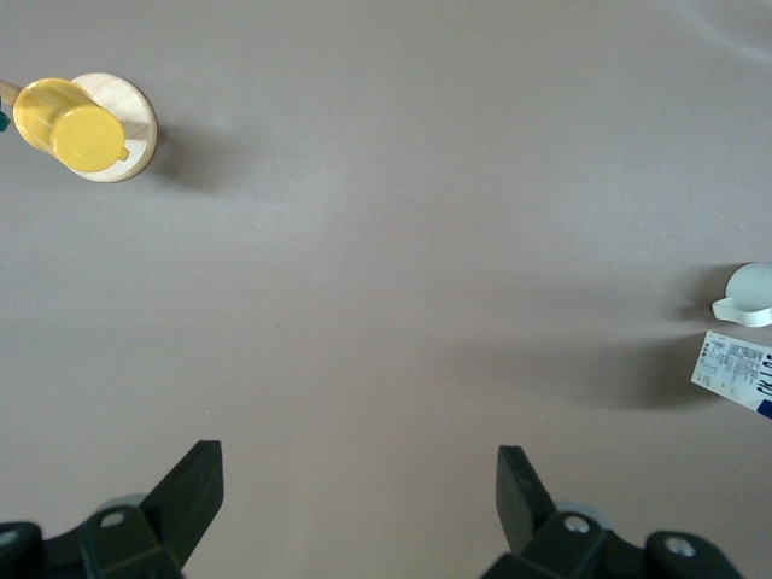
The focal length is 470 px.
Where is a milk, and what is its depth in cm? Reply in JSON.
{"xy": [737, 369], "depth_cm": 53.8}
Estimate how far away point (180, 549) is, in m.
0.125
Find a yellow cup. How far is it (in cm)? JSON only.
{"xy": [72, 122], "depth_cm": 42.5}
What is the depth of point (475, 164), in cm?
58.2
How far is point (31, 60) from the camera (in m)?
0.577
